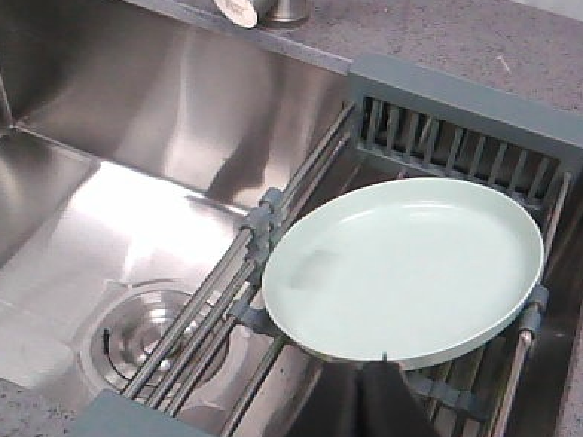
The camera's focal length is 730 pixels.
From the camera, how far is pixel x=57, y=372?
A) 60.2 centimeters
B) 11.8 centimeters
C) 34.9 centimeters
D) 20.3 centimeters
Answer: A
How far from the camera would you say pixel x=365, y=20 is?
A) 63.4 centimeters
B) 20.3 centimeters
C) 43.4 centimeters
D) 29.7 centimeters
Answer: A
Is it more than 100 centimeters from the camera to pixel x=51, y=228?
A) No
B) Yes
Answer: A
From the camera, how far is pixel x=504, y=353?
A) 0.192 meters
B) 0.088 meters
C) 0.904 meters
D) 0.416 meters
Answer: D
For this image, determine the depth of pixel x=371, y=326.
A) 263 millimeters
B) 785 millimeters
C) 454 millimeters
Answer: C
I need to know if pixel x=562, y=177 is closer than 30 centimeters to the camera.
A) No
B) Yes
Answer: A
